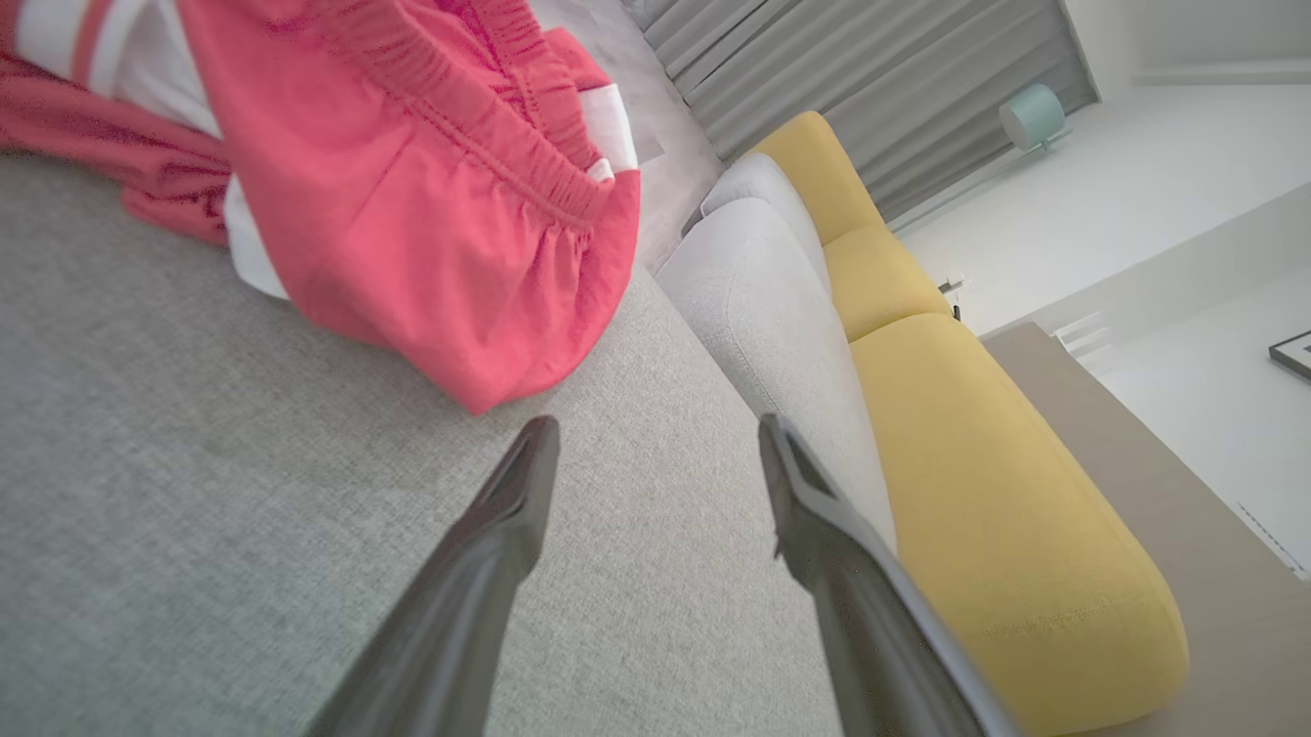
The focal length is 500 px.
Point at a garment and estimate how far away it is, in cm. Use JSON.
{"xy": [410, 196], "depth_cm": 12.2}
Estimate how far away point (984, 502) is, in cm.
89.0
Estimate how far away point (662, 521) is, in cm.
23.7
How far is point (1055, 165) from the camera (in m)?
2.594
